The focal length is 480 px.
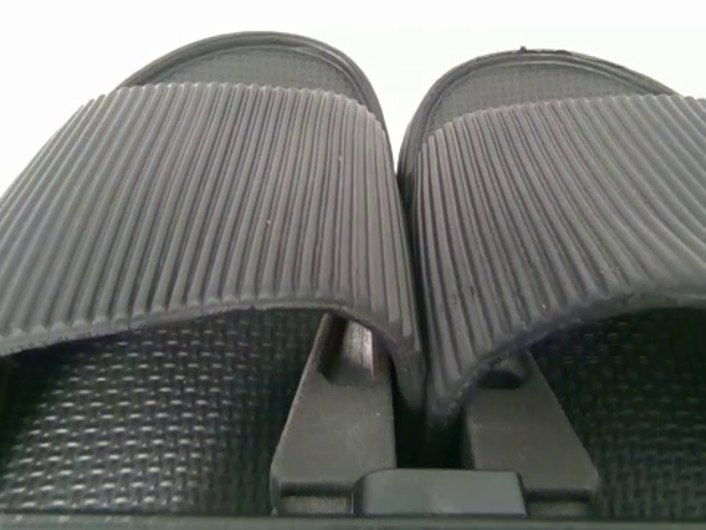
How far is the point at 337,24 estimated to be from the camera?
240 millimetres

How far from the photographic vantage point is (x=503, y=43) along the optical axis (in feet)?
0.760

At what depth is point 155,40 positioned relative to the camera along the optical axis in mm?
247

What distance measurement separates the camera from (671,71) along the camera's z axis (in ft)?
0.760

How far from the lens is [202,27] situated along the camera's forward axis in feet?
0.810
